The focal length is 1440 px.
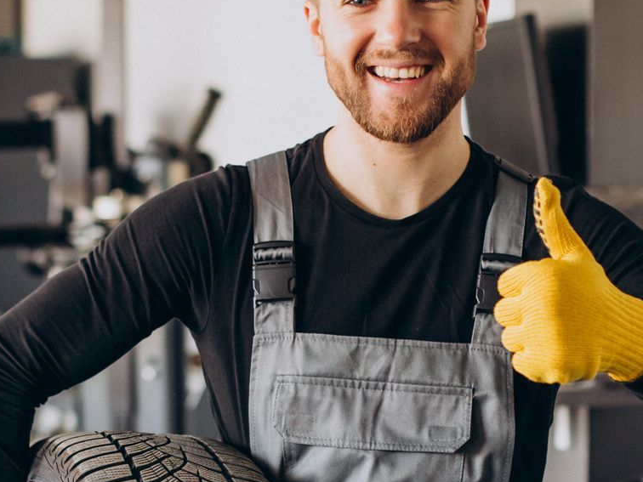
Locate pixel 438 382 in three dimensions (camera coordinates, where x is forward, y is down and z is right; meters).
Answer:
(1.33, 0.13, 0.11)

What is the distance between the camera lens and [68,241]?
4008mm

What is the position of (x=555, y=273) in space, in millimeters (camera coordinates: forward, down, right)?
(1220, 28, 197)

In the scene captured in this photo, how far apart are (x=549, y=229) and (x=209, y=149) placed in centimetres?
350

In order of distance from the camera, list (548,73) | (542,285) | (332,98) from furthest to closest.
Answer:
1. (332,98)
2. (548,73)
3. (542,285)

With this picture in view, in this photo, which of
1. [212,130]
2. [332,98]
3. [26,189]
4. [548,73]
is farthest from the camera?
[26,189]

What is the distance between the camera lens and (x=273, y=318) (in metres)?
1.36

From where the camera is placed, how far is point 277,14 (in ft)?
14.0

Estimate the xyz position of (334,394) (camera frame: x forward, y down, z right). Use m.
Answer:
(1.34, 0.14, 0.01)

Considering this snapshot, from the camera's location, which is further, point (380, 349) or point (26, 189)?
point (26, 189)

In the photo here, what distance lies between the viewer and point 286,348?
1355 millimetres

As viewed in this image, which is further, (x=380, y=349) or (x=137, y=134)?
(x=137, y=134)

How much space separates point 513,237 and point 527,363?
0.17 m

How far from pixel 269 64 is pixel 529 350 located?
3.17m

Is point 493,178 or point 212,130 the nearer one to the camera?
point 493,178

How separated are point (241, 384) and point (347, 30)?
353mm

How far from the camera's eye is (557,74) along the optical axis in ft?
9.25

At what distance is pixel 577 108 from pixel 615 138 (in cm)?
10

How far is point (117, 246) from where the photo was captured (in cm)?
140

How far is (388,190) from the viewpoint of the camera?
1.39 meters

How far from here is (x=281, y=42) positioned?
4.25 m

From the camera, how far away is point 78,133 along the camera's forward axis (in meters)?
4.13

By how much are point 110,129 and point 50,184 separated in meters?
1.55
